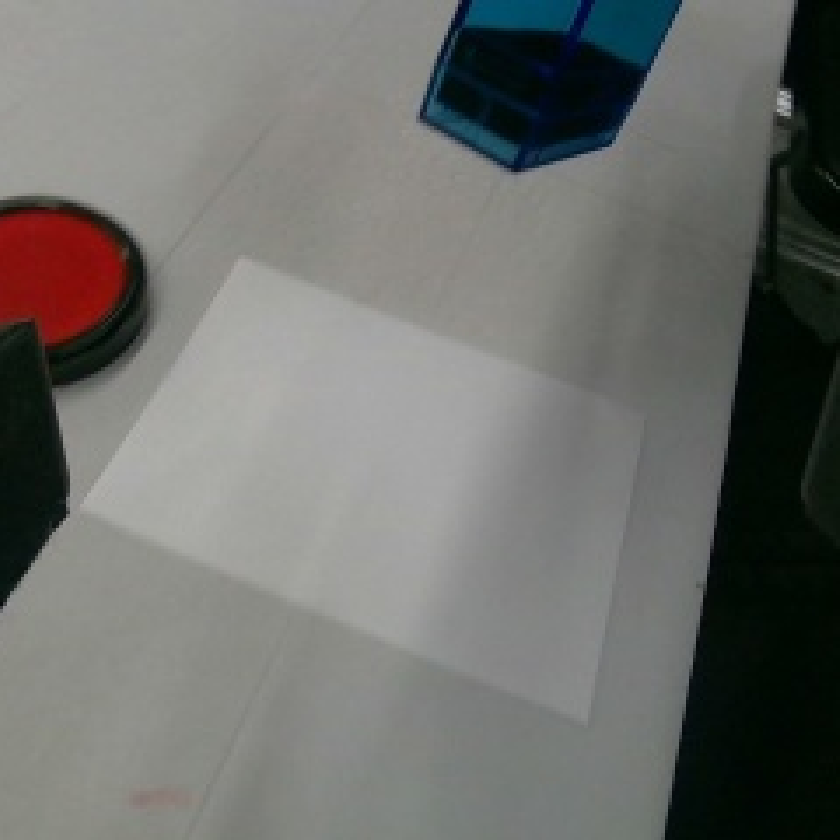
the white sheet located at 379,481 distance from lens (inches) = 9.0
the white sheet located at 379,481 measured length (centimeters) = 14.7
